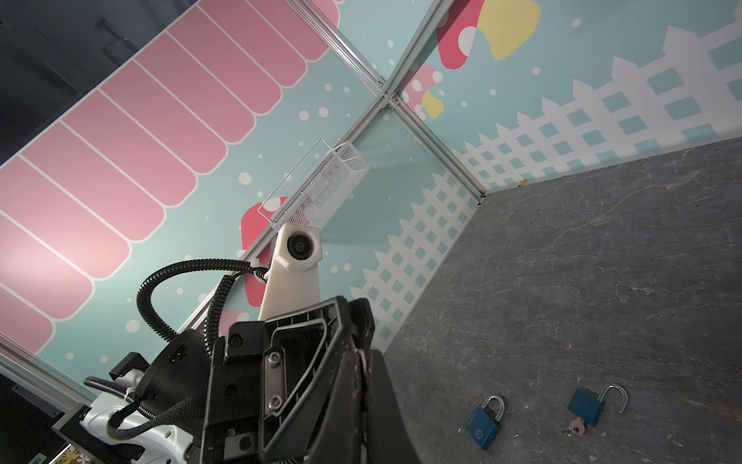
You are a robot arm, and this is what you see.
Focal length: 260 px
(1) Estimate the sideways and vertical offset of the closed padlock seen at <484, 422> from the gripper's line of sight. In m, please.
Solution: right 0.165 m, down 0.296 m
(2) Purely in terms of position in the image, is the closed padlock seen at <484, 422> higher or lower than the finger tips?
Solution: lower
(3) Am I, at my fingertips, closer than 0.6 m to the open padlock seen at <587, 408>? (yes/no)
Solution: yes
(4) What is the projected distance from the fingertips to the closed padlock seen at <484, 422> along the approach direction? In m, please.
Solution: 0.136 m
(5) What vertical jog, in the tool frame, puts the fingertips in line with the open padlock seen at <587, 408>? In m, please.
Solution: down 0.205 m
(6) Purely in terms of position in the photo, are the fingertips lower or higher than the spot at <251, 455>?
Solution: higher
